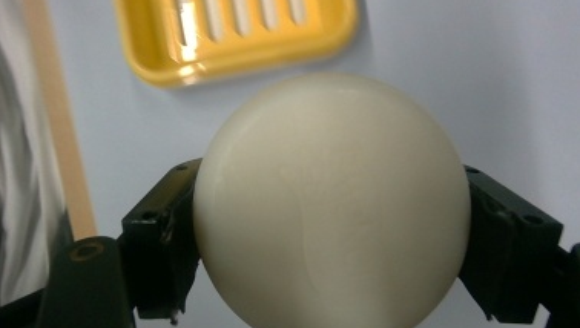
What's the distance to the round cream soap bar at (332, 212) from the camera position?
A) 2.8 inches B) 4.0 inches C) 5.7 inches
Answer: A) 2.8 inches
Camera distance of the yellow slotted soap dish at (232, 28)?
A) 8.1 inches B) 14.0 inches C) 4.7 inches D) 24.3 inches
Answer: A) 8.1 inches
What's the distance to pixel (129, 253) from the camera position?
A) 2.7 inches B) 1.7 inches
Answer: A) 2.7 inches
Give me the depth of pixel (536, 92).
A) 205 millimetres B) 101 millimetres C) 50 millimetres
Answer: A) 205 millimetres
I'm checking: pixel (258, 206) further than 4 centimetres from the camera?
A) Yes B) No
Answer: A) Yes
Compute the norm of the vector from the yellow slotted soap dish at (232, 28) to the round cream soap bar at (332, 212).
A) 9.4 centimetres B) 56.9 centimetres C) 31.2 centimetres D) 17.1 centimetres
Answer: D) 17.1 centimetres
